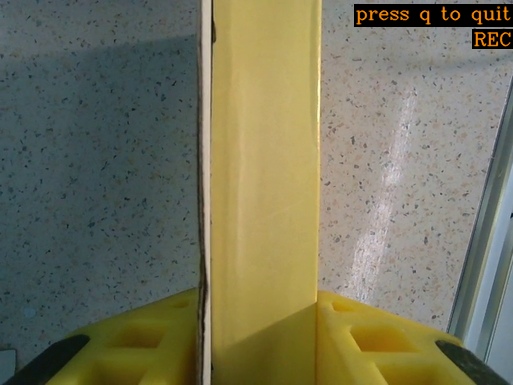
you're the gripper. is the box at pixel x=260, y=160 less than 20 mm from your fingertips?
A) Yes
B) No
B
